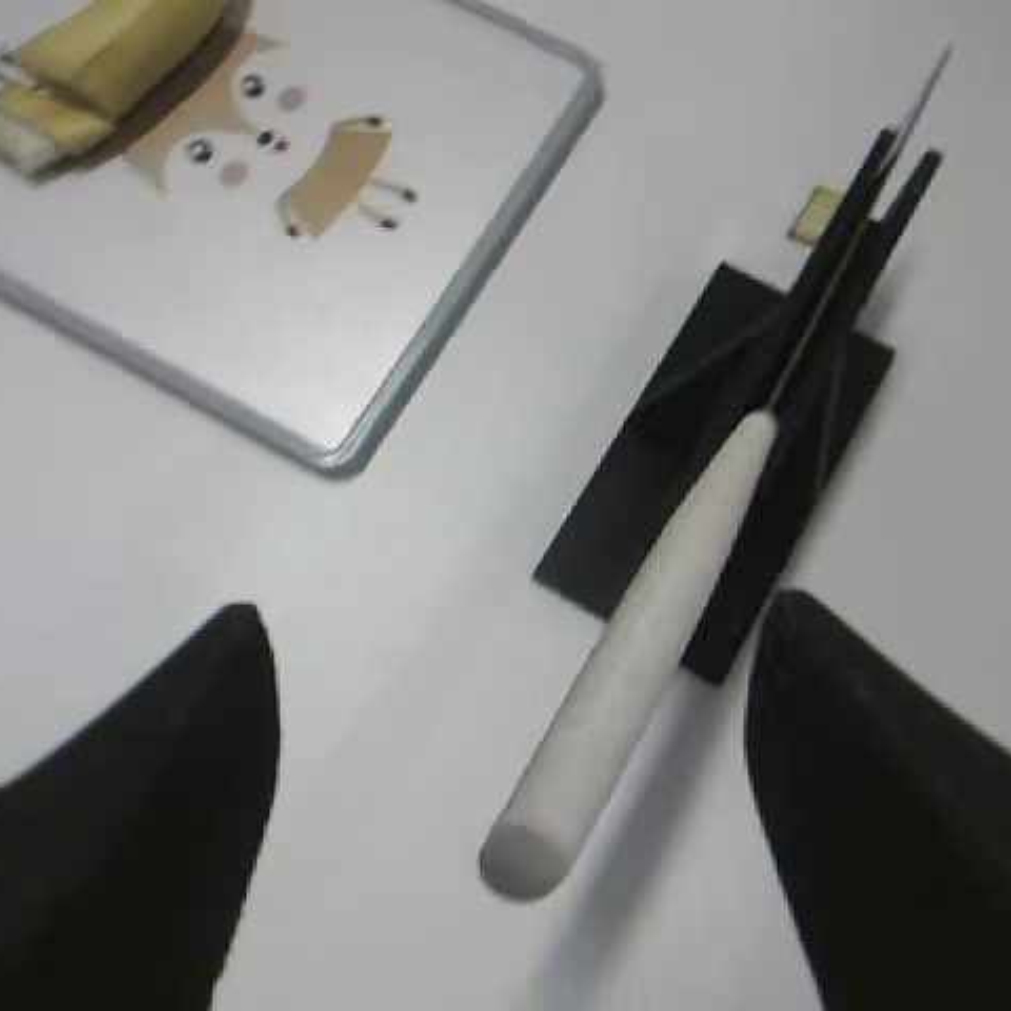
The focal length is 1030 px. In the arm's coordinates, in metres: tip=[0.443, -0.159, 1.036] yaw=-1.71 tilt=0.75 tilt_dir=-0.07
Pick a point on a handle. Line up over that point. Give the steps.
Handle: at (533, 843)
Going straight down, the gripper lands at: (546, 742)
Gap right in the image: about -0.002 m
Gap up in the image: about -0.021 m
Image right, in the arm's axes = (cos(yaw), sin(yaw)) = (cos(-1.71), sin(-1.71)) = (-0.139, -0.990)
Image up, in the arm's axes = (-sin(yaw), cos(yaw)) = (0.990, -0.139)
Move = gap right * image right + gap up * image up = -0.002 * (-0.139, -0.990) + (-0.021) * (0.990, -0.139) = (-0.021, 0.005) m
New position = tip + move = (0.443, -0.159) + (-0.021, 0.005) = (0.422, -0.154) m
Distance to move = sqrt((-0.021)^2 + 0.005^2) = 0.022 m
Lined up already (within 0.02 m)? 0.022 >= 0.02, so no
